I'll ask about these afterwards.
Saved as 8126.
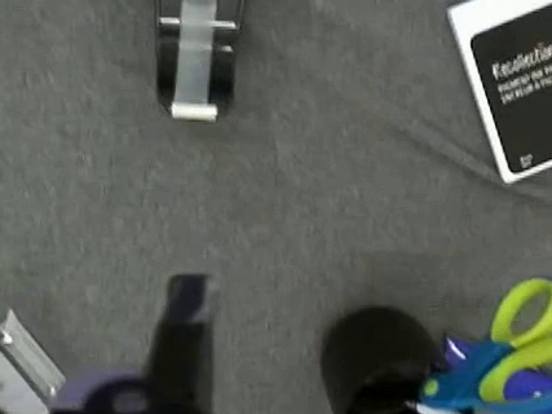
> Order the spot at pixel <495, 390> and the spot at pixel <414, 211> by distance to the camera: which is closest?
the spot at pixel <495, 390>
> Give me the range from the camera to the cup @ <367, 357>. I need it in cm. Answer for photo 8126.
59.2 cm
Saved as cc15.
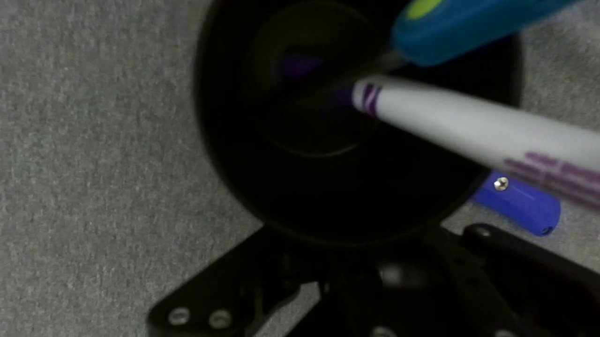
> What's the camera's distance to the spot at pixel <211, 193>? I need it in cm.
20.4 cm
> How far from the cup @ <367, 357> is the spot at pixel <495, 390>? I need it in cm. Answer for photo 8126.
8.8 cm
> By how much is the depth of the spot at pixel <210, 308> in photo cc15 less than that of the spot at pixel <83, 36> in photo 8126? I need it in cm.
50.7 cm
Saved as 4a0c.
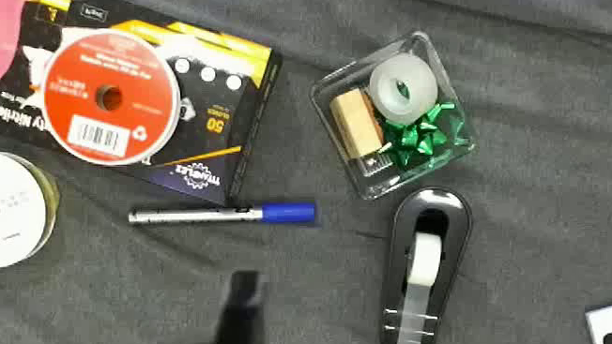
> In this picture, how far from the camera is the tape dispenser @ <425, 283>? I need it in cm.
55.7 cm
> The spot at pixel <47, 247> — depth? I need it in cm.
62.3 cm
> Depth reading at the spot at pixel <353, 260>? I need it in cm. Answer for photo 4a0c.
61.2 cm
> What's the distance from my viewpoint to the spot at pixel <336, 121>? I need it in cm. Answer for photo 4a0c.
59.6 cm
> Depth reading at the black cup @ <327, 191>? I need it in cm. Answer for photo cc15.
12.7 cm
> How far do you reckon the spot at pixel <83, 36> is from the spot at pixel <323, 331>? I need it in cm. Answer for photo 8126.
25.6 cm
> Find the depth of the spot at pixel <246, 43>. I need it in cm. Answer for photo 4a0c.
57.7 cm
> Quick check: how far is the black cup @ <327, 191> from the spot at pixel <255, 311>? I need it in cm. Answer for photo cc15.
4.8 cm
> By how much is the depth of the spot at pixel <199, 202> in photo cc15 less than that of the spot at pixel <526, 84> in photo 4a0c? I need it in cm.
39.6 cm
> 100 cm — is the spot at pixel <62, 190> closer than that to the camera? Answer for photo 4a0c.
yes
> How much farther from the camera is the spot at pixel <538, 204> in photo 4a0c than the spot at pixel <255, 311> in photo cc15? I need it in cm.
50.1 cm
